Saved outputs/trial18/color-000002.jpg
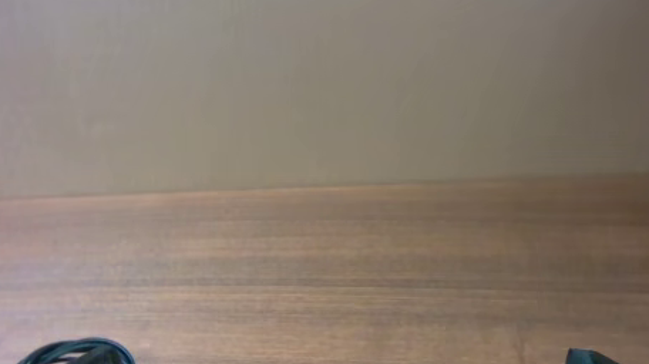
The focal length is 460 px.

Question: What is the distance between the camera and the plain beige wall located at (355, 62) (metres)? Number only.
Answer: 0.577

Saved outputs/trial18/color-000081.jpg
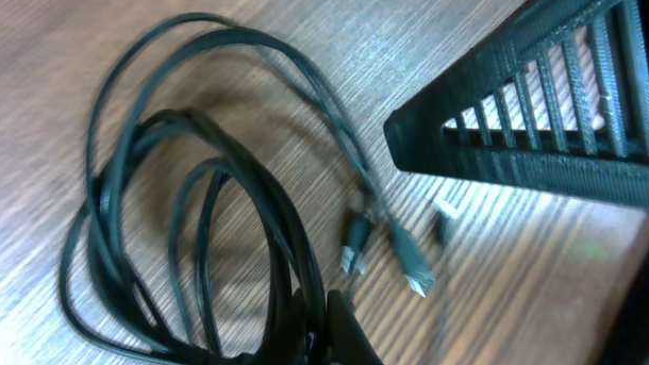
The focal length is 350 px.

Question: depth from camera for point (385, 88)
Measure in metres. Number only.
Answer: 0.208

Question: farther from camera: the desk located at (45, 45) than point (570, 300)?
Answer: No.

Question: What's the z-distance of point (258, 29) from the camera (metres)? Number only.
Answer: 0.182

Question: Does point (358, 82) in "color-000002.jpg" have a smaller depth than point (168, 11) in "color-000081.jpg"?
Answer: No.

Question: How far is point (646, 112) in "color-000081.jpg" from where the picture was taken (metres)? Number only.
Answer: 0.074

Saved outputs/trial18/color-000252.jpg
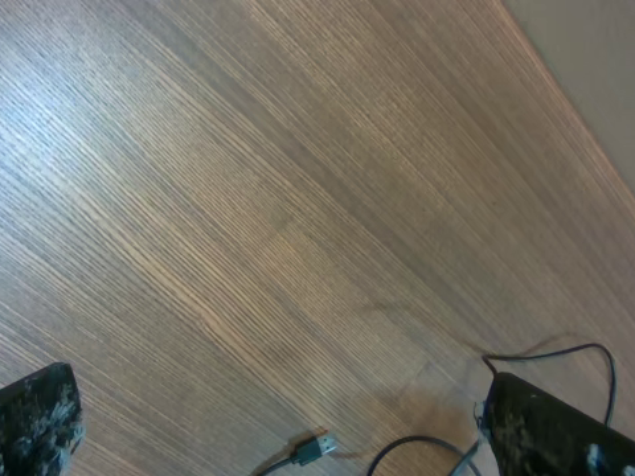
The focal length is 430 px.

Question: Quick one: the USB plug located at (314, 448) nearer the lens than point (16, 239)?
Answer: No.

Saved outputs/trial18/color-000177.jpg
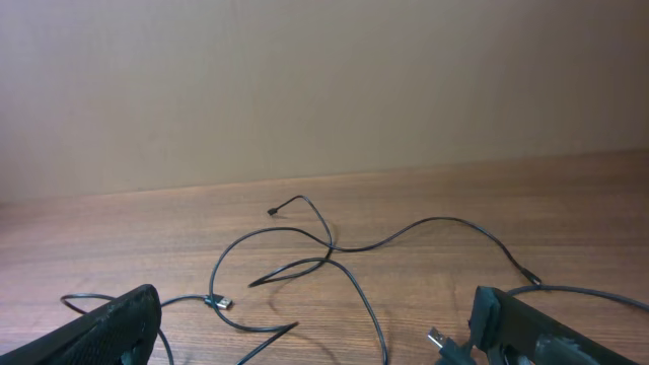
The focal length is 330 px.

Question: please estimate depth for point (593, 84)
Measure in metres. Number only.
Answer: 0.518

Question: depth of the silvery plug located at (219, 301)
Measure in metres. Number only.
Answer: 0.369

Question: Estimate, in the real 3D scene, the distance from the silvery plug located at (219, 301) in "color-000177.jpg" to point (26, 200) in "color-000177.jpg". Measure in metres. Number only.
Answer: 0.740

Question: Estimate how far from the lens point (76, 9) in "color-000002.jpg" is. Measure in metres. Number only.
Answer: 0.605

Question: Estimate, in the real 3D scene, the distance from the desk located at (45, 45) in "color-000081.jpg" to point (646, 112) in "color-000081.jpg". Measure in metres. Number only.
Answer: 0.211

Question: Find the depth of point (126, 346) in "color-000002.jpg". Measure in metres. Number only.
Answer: 0.389

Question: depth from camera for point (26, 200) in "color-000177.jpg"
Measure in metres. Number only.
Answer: 0.790

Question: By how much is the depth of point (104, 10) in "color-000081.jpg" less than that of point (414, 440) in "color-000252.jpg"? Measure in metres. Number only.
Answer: 0.191

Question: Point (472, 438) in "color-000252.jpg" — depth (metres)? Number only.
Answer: 0.373

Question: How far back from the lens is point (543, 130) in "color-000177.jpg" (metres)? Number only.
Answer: 0.560

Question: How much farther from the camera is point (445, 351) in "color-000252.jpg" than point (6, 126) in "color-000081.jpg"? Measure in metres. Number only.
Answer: 0.219

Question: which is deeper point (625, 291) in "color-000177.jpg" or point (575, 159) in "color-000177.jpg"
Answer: point (575, 159) in "color-000177.jpg"

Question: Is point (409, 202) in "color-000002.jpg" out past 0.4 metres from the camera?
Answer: Yes.

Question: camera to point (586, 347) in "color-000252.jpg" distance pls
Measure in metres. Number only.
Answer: 0.429

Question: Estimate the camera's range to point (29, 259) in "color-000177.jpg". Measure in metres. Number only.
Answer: 0.531

